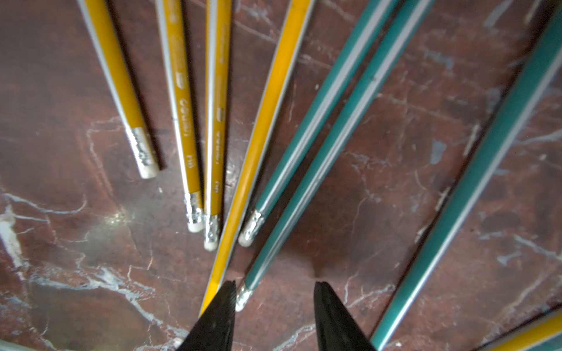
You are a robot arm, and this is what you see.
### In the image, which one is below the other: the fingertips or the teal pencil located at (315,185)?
the fingertips

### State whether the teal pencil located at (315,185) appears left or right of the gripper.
right

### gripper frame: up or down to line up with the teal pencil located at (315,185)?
up

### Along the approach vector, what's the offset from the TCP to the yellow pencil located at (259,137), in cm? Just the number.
0.9

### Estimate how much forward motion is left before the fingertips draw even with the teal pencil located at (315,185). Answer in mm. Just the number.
8

